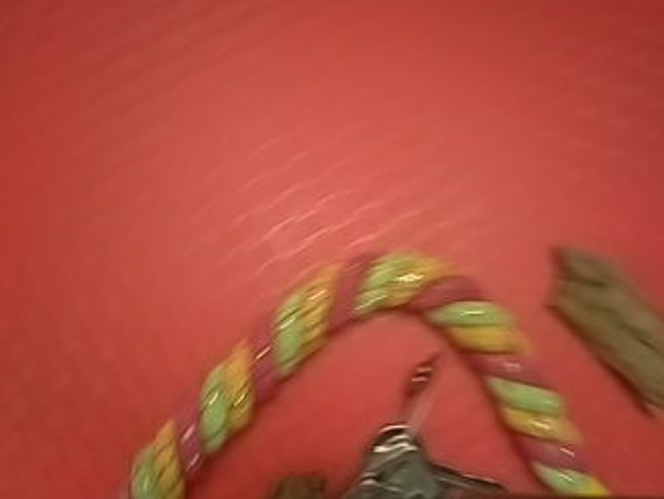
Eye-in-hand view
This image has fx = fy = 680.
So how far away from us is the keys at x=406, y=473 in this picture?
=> 200 millimeters
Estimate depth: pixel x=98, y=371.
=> 209 millimeters
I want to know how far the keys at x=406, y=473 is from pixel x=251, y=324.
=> 66 millimeters
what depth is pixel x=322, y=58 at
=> 222 millimeters
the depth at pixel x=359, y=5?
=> 224 millimeters
